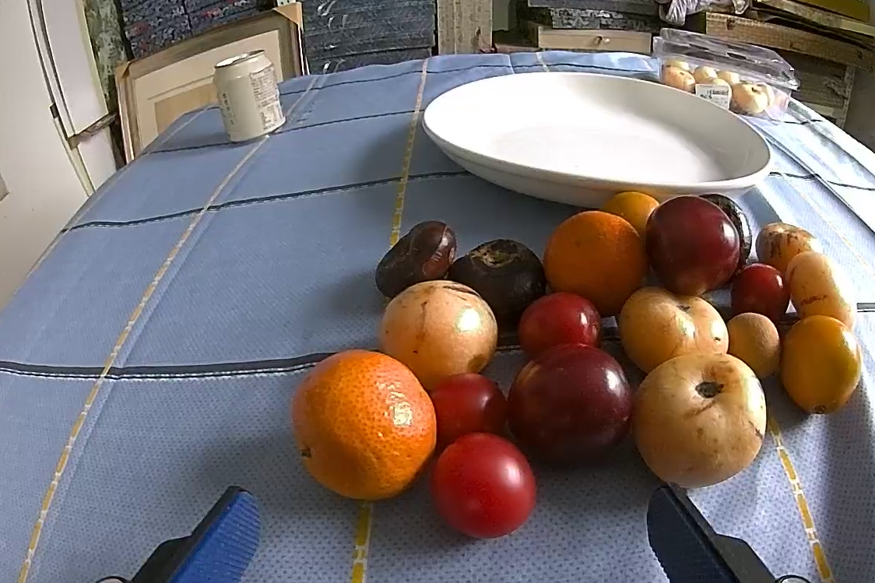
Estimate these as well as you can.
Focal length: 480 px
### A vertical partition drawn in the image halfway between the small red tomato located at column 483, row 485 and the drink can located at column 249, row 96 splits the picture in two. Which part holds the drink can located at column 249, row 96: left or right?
left

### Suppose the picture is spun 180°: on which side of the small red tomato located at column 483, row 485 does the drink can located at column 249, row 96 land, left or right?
right

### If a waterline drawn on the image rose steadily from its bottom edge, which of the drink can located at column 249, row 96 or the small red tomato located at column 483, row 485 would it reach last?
the drink can

